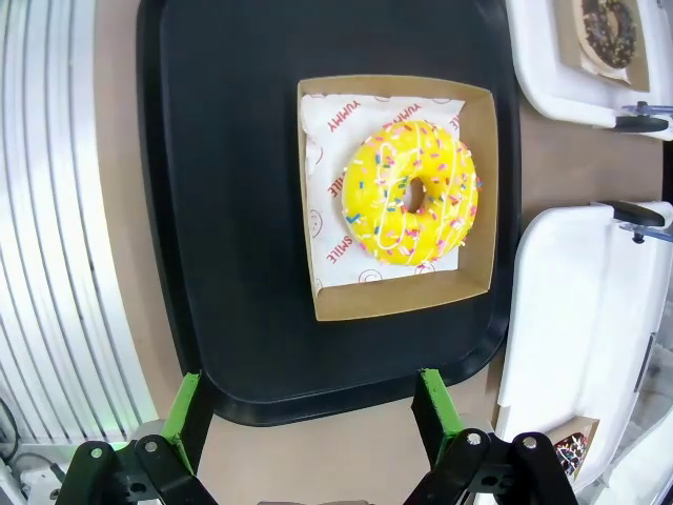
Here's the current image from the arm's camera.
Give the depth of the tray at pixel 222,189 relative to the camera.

23.0 centimetres or so.

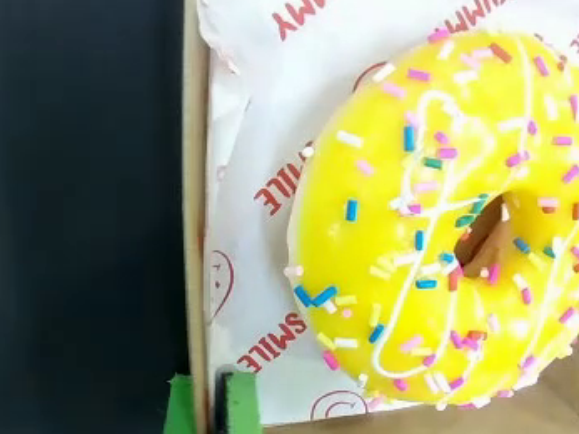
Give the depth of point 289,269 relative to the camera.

13.1 centimetres or so.

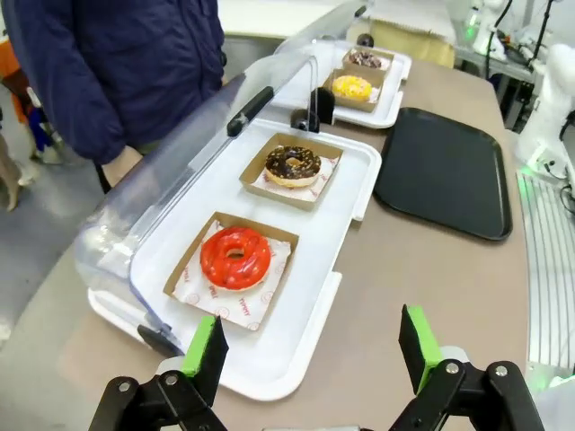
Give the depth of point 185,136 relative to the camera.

33.6 centimetres or so.

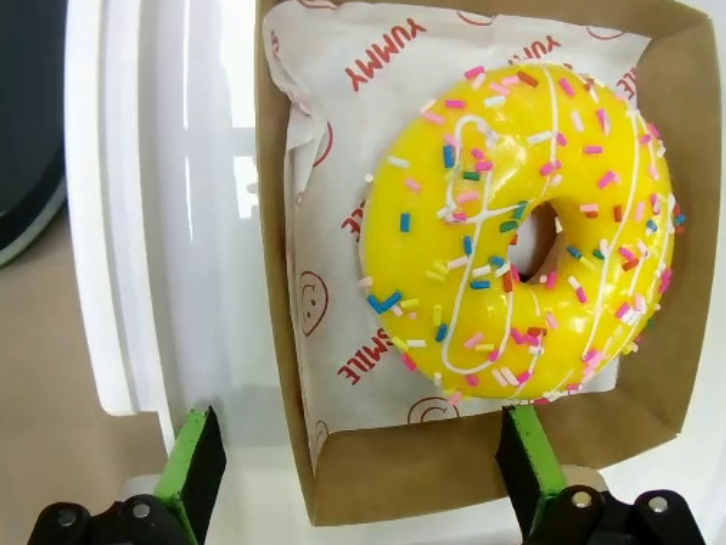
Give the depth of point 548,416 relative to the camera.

16.7 centimetres or so.

